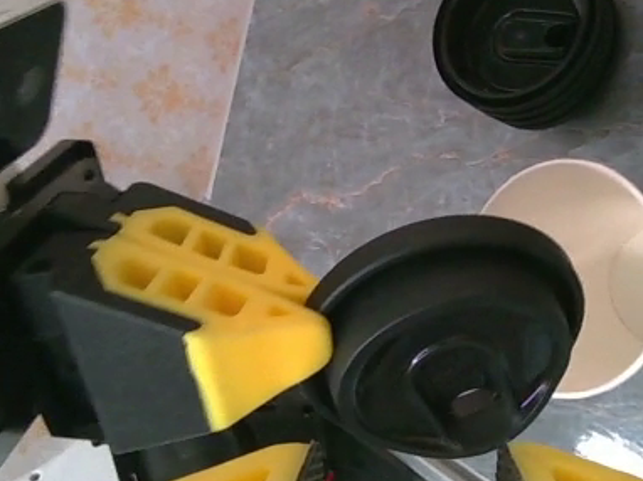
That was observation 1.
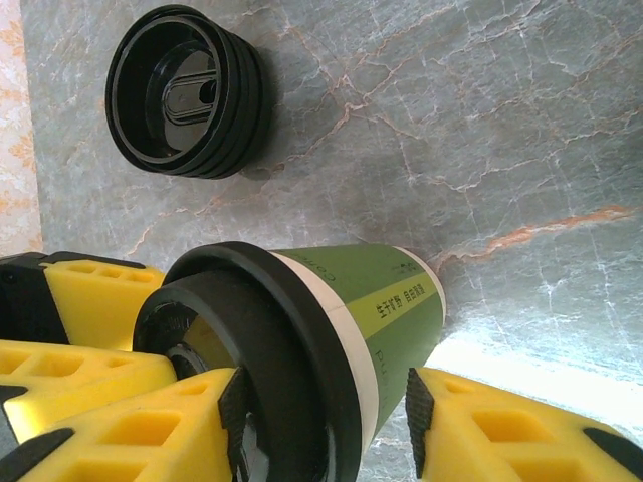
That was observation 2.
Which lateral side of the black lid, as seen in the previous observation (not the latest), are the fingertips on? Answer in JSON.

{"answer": "left"}

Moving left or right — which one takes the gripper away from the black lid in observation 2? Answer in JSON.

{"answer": "right"}

